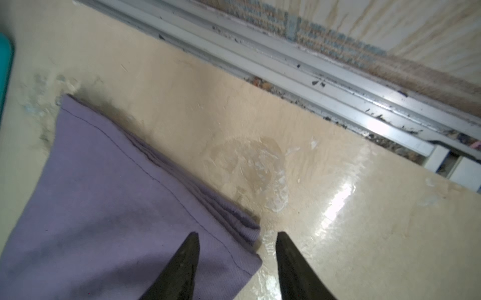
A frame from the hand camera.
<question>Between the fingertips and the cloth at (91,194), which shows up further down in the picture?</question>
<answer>the fingertips</answer>
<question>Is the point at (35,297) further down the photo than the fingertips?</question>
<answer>yes</answer>
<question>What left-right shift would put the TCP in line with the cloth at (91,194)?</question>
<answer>left 15.0 cm</answer>
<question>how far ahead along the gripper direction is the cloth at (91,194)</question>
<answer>7.0 cm</answer>
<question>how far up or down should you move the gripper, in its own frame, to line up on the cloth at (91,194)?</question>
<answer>down 2.7 cm</answer>
